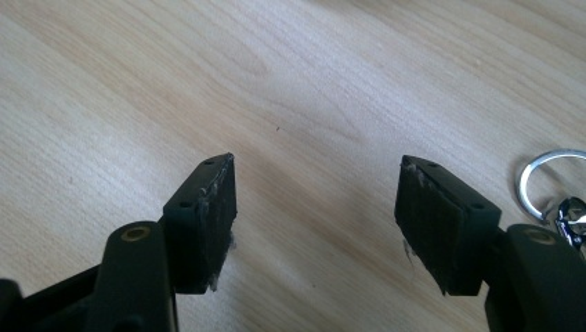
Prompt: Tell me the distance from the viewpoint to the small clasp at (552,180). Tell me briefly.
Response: Around 4.8 inches.

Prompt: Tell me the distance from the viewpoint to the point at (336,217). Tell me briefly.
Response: Around 4.7 inches.

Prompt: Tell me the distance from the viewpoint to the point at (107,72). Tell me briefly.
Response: Around 5.0 inches.

